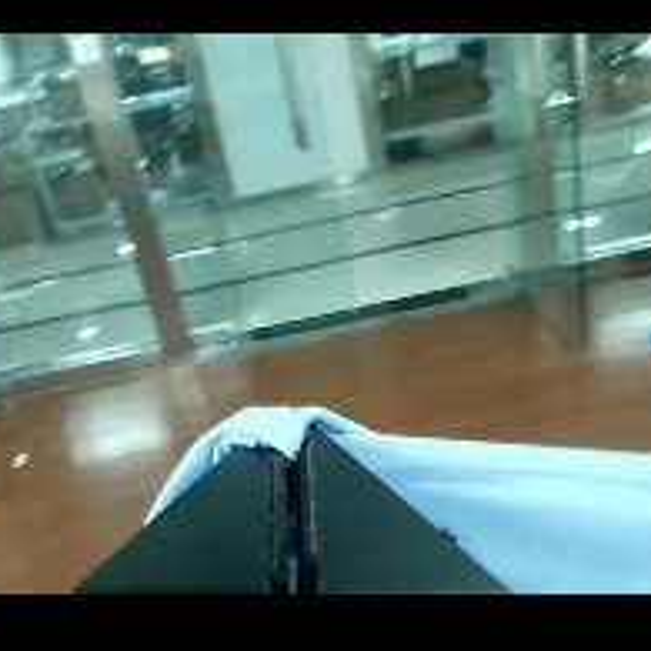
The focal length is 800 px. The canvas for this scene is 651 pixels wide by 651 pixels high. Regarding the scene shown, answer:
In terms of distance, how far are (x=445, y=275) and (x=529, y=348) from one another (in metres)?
0.390

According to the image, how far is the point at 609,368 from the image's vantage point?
82.02 inches

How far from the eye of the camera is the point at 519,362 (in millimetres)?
2193

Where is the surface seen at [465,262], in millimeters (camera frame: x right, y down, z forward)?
(434, -197, 2503)

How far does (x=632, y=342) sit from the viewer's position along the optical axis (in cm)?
218.5

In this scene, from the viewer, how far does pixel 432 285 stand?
8.217ft

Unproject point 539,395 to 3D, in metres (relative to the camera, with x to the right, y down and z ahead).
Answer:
(0.535, 0.176, 2.026)

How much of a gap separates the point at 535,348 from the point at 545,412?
1.060 feet

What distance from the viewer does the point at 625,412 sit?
1897mm

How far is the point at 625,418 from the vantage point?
187.7 centimetres

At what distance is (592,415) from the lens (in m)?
1.911

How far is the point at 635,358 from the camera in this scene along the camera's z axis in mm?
2104

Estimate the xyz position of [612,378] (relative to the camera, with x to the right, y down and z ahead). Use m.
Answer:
(0.722, 0.135, 2.039)

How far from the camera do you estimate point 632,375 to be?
2034mm
